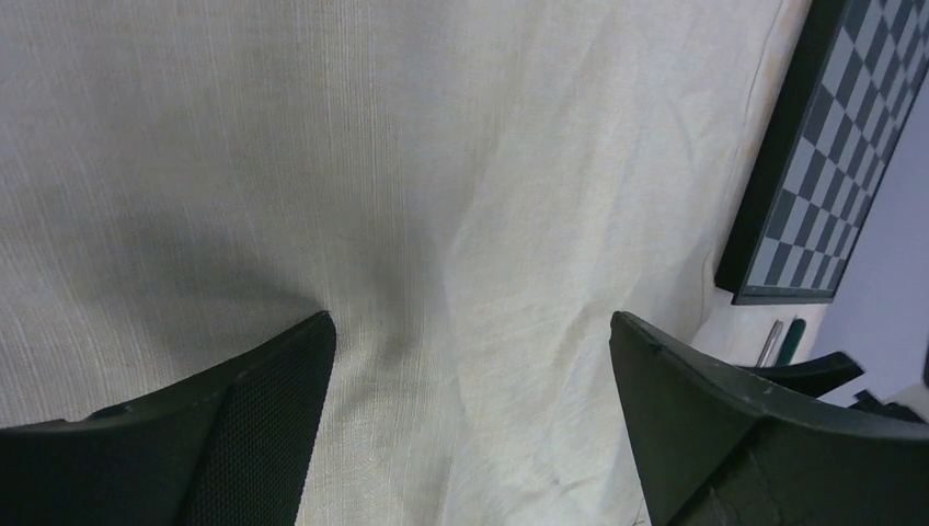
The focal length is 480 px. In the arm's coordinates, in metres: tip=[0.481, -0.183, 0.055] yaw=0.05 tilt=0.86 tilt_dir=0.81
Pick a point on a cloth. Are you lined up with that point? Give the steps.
Cloth: at (449, 170)
Spot straight below the gripper: (415, 294)
Gap right in the picture: about 0.014 m
Gap up in the picture: about 0.043 m
Picture right, in the arm's axes = (cos(yaw), sin(yaw)) = (cos(0.05), sin(0.05)) = (0.999, 0.050)
Picture up, in the arm's axes = (-sin(yaw), cos(yaw)) = (-0.050, 0.999)
Move = gap right * picture right + gap up * picture up = 0.014 * (0.999, 0.050) + 0.043 * (-0.050, 0.999) = (0.012, 0.044) m
New position = tip + move = (0.481, -0.183) + (0.012, 0.044) = (0.493, -0.139) m
Length of the move = sqrt(0.012^2 + 0.044^2) = 0.046 m
Lined up (within 0.02 m)? 0.046 >= 0.02, so no
